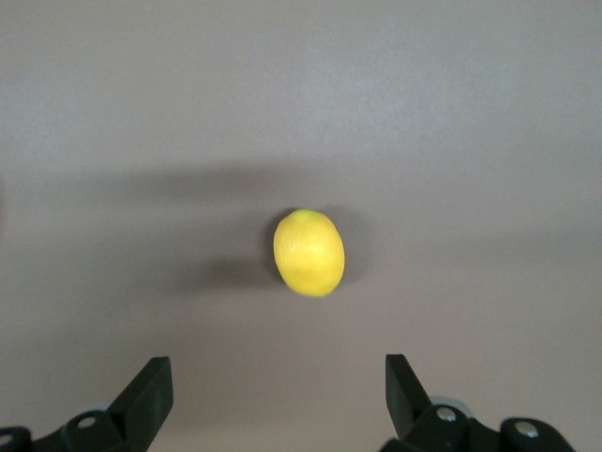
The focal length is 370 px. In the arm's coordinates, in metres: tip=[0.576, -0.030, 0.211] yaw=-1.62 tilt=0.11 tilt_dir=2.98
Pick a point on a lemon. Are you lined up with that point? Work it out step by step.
Lemon: pixel (308, 244)
Going straight down, the gripper lands at: (290, 259)
Error right in the picture ~ 0.014 m
Error up in the picture ~ 0.013 m
Picture right, in the arm's axes = (cos(yaw), sin(yaw)) = (cos(-1.62), sin(-1.62)) = (-0.049, -0.999)
Picture up, in the arm's axes = (-sin(yaw), cos(yaw)) = (0.999, -0.049)
Move = error right * picture right + error up * picture up = 0.014 * (-0.049, -0.999) + 0.013 * (0.999, -0.049) = (0.012, -0.015) m
Target = tip + move = (0.576, -0.030) + (0.012, -0.015) = (0.588, -0.045) m
Length of the move = sqrt(0.012**2 + (-0.015)**2) = 0.019 m
Lined up (within 0.02 m)? 0.019 < 0.02, so yes
